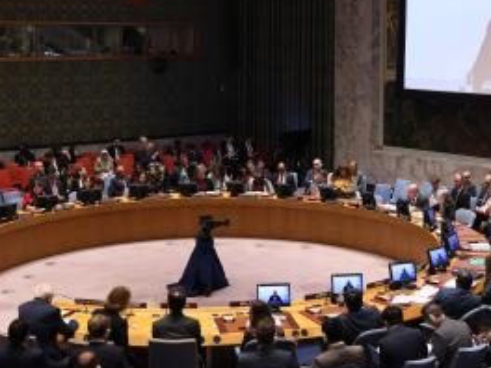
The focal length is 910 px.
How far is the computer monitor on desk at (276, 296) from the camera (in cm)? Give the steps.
Endpoints: (256, 294), (291, 294)
Actual span ≈ 35.6 cm
Span in pixels = 291 - 256 = 35 px
Distance from the camera = focal length * actual span / span in pixels = 910 * 35.6 / 35 = 925.6 cm
